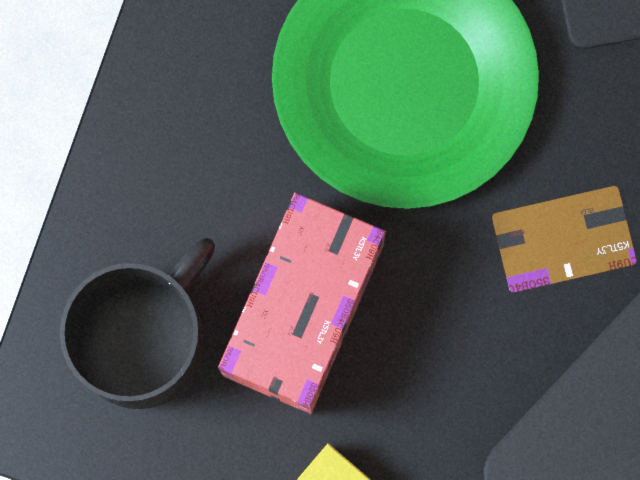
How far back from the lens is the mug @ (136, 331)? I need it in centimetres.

around 151cm

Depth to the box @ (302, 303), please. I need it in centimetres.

around 144cm

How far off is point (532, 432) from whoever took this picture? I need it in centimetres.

around 149cm

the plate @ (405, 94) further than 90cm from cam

yes

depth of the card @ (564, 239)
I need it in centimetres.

around 152cm

